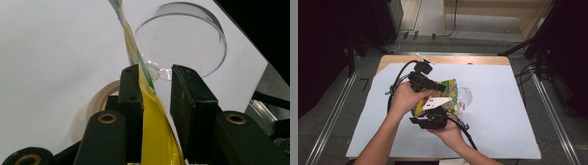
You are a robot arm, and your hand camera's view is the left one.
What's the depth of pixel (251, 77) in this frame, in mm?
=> Around 456 mm.
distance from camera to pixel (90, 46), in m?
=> 0.317 m, roughly.
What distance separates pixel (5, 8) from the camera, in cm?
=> The depth is 27.6 cm.
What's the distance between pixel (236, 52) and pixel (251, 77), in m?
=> Straight line: 0.057 m.
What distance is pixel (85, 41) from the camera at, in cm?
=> The camera is 31.5 cm from pixel (85, 41).
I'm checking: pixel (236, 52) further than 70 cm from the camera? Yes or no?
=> no
